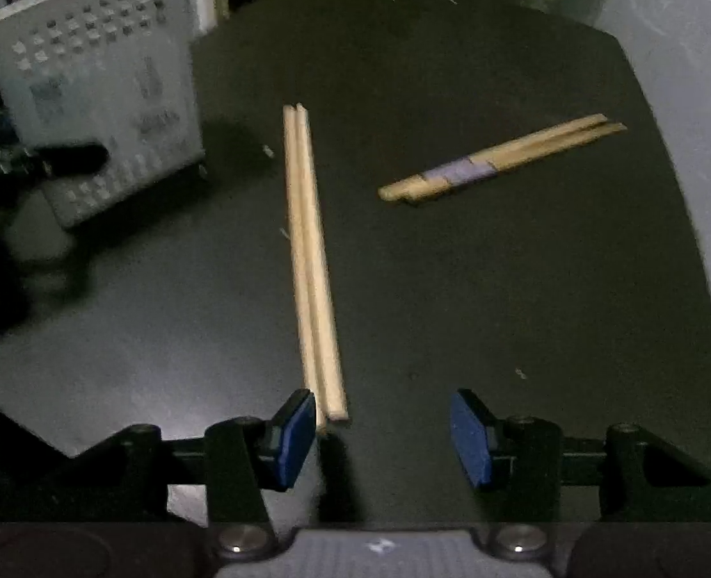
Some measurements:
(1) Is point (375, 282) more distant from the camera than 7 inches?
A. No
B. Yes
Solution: B
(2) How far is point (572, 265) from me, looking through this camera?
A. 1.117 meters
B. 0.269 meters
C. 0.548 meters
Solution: B
